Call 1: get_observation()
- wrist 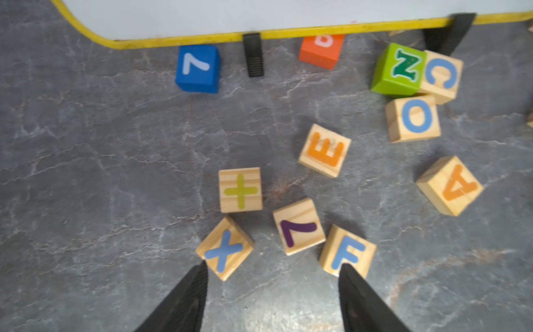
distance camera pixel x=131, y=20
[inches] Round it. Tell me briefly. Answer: Pixel x=131, y=20 sits about 5in away.
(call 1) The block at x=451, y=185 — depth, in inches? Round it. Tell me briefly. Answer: About 6in from the camera.
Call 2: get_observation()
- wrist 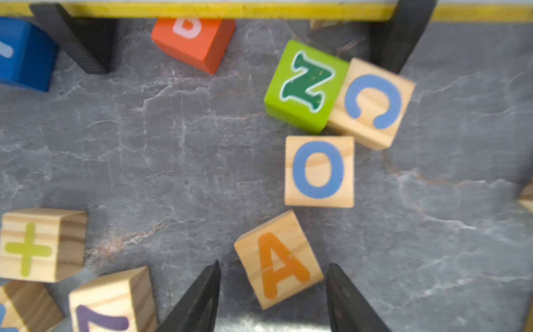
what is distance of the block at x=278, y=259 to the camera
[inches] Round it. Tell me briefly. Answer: It's about 4in away.
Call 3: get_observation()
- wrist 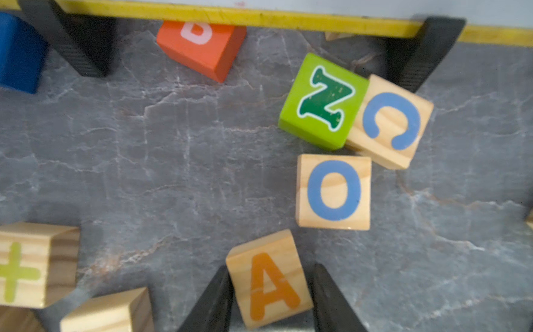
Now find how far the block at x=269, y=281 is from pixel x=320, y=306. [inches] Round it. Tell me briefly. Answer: That's roughly 1in.
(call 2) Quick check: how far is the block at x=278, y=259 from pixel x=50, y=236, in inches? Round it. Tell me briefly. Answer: Approximately 4in.
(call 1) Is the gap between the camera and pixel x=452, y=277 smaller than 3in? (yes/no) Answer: No.
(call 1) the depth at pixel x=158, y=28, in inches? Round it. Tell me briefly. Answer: It's roughly 6in from the lens.
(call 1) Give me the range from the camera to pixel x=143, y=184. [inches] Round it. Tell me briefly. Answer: About 6in from the camera.
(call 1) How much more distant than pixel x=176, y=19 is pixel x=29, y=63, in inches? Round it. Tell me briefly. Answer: Estimated 1in.
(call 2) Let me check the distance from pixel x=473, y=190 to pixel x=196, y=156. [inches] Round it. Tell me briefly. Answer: Looks like 6in.
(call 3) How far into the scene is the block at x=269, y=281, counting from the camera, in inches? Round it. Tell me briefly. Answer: Roughly 3in.
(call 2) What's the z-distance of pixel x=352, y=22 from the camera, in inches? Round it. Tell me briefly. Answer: Looks like 4in.
